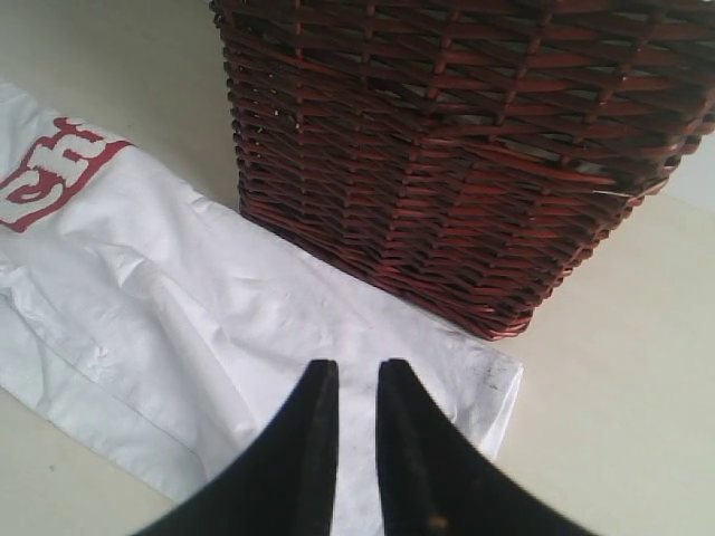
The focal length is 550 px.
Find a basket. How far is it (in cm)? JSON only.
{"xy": [450, 150], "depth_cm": 32.3}
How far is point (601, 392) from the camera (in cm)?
44.8
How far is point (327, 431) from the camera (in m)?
0.091
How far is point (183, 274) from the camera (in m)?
0.474
